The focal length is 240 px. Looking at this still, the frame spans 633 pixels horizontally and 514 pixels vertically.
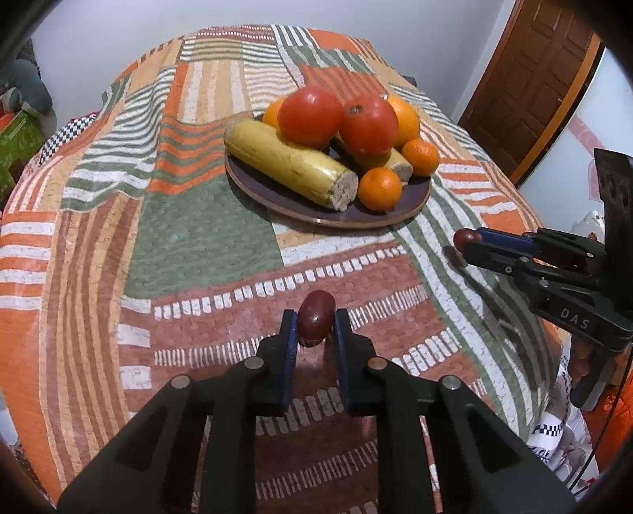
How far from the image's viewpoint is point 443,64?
1.217 meters

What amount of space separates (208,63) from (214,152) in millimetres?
254

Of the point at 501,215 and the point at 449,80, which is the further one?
the point at 449,80

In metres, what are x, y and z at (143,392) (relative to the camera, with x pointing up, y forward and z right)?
(-0.069, 0.084, -0.088)

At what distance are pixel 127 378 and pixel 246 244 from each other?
114mm

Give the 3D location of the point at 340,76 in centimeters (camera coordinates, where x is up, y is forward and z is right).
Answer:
(32.0, 34.9, 4.1)

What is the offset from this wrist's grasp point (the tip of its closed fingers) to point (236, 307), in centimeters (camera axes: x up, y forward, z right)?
(0.4, 0.2, -4.6)

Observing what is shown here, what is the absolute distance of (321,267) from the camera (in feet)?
0.504

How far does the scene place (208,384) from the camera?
0.066 metres

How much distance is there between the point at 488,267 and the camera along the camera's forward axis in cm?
13.3

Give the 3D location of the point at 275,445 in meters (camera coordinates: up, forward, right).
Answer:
(-0.092, 0.089, -0.020)

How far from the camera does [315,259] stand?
0.511 feet

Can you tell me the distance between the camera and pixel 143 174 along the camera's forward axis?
17.6 centimetres

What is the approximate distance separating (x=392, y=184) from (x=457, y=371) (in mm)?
134

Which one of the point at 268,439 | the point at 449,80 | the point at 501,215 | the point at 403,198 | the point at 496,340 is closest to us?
the point at 268,439

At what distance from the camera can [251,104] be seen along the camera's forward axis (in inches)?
10.19

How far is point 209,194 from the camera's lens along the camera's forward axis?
0.178 metres

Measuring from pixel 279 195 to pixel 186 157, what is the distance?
0.374 ft

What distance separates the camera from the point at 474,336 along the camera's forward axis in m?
0.130

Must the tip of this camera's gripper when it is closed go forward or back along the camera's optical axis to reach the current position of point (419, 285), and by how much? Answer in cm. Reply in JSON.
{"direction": "forward", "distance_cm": 2.3}

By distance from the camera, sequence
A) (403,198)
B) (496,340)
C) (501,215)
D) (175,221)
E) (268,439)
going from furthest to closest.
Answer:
(501,215)
(403,198)
(175,221)
(496,340)
(268,439)

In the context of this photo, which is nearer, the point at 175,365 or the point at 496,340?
the point at 175,365

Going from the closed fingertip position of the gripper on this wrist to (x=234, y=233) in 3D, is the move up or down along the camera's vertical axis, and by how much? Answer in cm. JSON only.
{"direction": "up", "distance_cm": 5.0}

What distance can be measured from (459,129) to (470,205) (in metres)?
0.266

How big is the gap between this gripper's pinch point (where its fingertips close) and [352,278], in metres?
0.037

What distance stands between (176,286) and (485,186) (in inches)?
13.71

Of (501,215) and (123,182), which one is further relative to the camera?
(501,215)
